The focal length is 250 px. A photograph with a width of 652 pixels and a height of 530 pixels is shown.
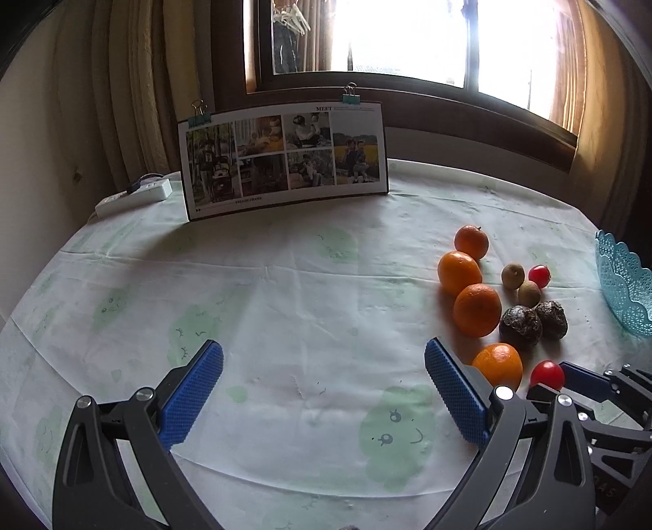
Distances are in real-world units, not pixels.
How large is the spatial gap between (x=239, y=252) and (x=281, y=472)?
8.06 inches

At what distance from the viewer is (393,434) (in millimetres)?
116

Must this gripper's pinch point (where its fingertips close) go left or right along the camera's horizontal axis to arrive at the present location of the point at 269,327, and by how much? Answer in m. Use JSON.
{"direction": "left", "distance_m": 0.039}

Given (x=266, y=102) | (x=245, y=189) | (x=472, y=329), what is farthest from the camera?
(x=266, y=102)

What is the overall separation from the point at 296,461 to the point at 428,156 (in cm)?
76.6

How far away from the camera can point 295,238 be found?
26.6 cm

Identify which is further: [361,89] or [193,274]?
[361,89]

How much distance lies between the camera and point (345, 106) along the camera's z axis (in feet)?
0.96

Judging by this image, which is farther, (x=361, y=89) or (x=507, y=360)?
(x=361, y=89)

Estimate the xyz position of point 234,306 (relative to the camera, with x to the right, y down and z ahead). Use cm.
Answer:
(-7.2, 3.0, 19.3)

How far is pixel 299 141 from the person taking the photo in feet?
0.99

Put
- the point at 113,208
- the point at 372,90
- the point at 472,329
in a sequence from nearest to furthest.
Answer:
the point at 472,329 → the point at 113,208 → the point at 372,90

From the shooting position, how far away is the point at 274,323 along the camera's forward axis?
0.595ft

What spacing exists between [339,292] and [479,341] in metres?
0.12

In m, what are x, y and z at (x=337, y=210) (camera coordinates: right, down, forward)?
(0.018, -0.076, 0.314)

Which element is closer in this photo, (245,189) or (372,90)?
(245,189)

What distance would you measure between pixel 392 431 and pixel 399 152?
71.2 cm

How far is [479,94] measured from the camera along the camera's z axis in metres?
0.56

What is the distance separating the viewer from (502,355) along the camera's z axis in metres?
0.12

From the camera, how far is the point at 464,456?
3.85 inches

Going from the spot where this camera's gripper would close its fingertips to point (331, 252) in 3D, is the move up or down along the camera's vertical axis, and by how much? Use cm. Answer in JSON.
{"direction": "up", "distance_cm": 5.2}

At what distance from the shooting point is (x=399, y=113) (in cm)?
58.9

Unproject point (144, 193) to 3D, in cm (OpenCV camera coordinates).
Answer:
(-32.9, -14.0, 36.1)

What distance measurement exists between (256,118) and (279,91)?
0.44 meters

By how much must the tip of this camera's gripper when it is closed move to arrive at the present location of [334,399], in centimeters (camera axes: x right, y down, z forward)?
(0.7, 4.3, 0.5)

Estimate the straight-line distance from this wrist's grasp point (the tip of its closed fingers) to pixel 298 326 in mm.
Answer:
52

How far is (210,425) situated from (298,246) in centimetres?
18.4
